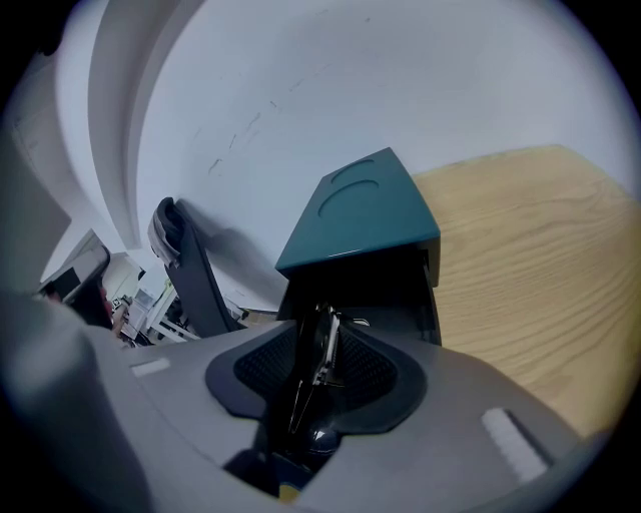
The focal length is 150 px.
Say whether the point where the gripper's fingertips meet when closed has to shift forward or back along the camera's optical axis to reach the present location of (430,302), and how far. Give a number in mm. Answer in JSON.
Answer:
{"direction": "back", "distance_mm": 26}

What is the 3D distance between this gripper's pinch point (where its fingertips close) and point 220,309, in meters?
0.481

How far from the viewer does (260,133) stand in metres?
0.261

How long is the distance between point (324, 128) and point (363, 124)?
72mm

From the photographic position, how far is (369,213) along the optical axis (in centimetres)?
13.9

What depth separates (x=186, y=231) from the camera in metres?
0.405

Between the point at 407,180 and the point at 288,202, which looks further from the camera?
the point at 288,202

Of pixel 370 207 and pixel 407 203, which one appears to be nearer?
pixel 407 203

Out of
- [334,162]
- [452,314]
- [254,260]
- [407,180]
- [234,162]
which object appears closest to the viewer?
[452,314]

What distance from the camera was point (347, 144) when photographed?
0.821 feet

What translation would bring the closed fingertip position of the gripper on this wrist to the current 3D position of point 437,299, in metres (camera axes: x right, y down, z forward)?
(0.112, -0.011, 0.008)

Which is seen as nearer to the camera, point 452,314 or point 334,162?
point 452,314

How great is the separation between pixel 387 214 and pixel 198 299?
2.274 ft

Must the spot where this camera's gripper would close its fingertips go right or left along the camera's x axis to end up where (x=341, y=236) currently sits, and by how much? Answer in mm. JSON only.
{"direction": "right", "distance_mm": 26}

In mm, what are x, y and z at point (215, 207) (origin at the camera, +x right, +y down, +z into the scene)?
(-366, -156, 456)

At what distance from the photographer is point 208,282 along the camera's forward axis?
16.26 inches

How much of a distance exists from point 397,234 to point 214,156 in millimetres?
466

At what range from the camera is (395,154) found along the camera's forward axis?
0.201 metres

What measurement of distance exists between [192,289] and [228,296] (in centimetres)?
87.2

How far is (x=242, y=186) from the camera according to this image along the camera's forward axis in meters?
0.373

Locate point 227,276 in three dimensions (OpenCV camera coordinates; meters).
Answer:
(-0.605, 0.153, 0.891)

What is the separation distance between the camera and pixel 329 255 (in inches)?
5.09

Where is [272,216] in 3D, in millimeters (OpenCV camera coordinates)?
(-142, -106, 432)

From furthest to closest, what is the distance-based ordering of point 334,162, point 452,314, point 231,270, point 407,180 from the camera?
point 231,270 > point 334,162 > point 407,180 > point 452,314

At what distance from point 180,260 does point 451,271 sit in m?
0.777

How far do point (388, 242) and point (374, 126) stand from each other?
0.807ft

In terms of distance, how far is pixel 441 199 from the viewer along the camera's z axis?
0.588ft
